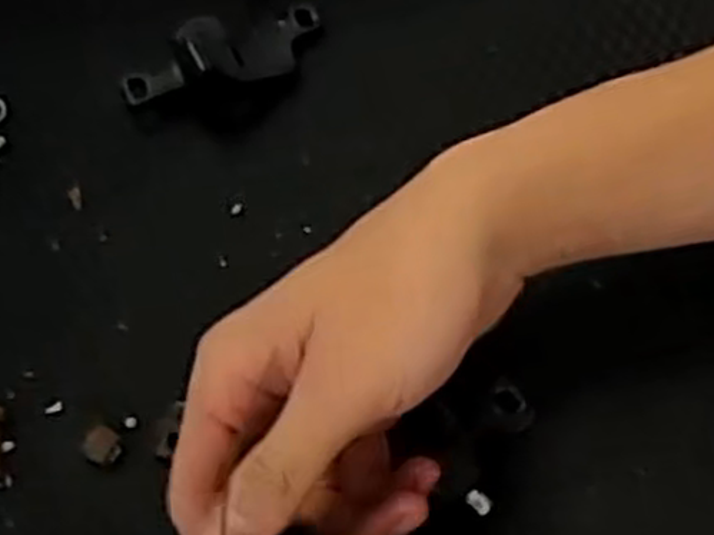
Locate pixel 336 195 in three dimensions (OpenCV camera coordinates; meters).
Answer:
(-0.008, -0.029, 0.417)

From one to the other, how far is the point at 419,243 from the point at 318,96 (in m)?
0.16

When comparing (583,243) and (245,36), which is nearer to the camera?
(583,243)

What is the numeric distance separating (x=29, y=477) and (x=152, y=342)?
65 mm

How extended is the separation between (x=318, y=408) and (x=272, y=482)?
0.02 meters

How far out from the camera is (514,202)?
297 mm

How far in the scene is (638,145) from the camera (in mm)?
303

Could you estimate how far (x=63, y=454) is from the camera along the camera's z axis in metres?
0.39

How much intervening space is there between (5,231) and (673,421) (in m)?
0.26

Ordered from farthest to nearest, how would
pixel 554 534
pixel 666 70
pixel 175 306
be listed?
pixel 175 306
pixel 554 534
pixel 666 70

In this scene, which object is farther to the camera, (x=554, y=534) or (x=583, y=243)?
(x=554, y=534)

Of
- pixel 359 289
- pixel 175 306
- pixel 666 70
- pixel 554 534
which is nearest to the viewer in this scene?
pixel 359 289

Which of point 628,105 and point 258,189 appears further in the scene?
point 258,189

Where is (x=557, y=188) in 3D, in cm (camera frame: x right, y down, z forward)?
(5.7, -2.3, 30.2)

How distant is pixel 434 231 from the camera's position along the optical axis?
0.948 ft

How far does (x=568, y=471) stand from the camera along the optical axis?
0.36 metres

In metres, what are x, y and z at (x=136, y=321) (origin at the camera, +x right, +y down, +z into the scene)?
(-0.084, 0.020, 0.403)

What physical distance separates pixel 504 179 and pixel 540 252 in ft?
0.10

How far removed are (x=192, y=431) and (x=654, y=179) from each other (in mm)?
151

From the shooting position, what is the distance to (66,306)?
0.41 meters

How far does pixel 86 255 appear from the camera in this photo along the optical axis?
0.41 meters

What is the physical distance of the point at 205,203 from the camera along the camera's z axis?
41.5 centimetres

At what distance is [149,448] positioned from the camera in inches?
15.02
